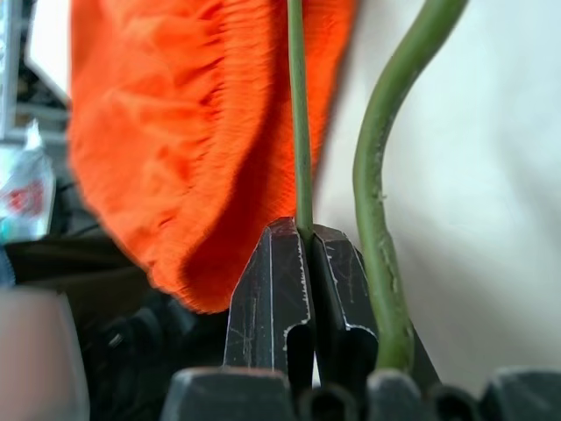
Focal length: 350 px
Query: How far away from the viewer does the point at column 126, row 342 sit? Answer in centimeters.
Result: 25.3 centimeters
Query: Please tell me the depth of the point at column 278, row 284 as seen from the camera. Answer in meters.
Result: 0.063 meters
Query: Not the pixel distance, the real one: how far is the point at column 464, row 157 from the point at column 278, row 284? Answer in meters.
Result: 0.082 meters
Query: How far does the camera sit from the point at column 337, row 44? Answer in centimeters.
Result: 12.5 centimeters
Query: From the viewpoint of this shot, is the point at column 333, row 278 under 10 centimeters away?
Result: Yep
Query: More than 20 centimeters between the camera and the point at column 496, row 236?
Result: Nope
